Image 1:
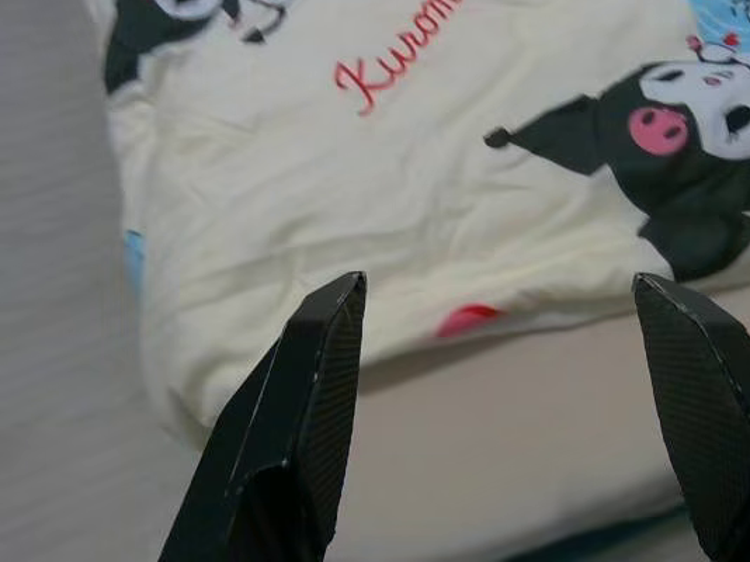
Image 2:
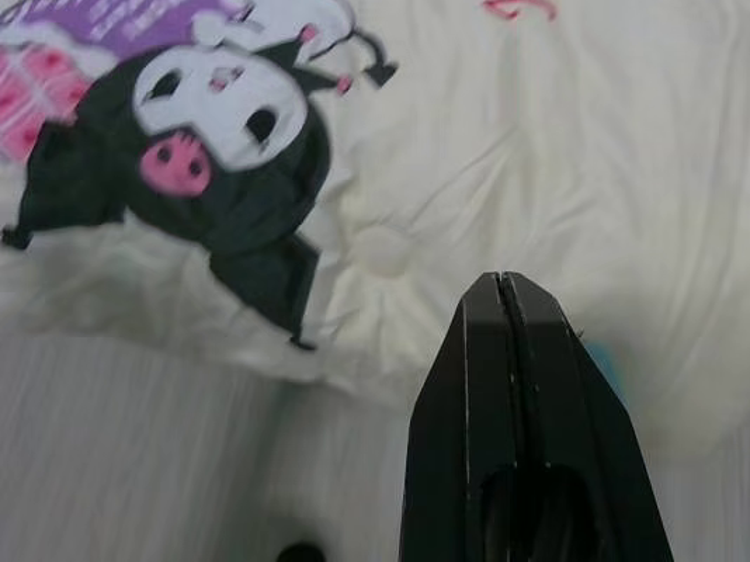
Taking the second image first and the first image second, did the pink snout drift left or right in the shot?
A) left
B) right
B
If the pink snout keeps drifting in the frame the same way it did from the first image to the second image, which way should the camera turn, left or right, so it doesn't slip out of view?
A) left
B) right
A
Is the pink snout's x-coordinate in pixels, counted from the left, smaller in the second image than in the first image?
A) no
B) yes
B
